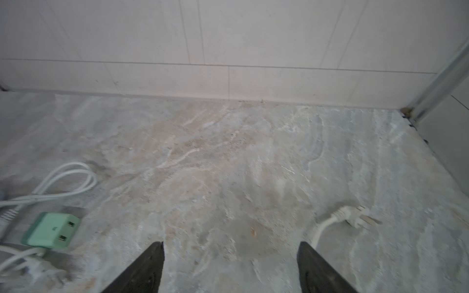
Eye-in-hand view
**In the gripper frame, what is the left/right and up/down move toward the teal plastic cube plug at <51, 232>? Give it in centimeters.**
left 23.6 cm, then down 9.8 cm

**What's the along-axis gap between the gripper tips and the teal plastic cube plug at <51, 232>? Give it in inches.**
3.9 in

